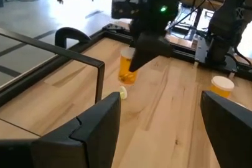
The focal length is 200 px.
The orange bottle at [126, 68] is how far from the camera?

0.414 metres.

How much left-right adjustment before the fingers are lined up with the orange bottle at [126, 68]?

Left 0.043 metres.

